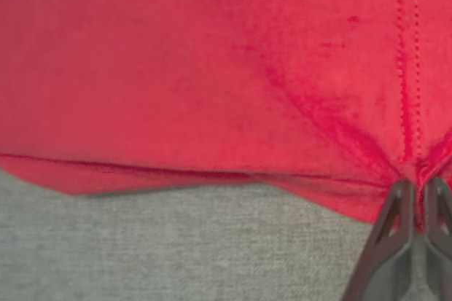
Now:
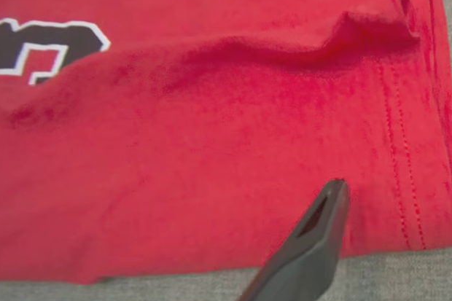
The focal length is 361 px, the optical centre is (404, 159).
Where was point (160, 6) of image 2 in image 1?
out of view
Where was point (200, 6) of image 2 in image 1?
out of view
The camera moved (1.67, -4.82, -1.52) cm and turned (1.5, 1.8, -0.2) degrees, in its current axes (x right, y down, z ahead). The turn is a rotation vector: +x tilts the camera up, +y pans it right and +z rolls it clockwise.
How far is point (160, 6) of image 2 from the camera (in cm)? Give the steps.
In image 1: out of view, so can't triangulate
Estimated depth ≈ 15.6 cm
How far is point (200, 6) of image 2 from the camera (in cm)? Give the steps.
In image 1: out of view, so can't triangulate
Estimated depth ≈ 15.5 cm
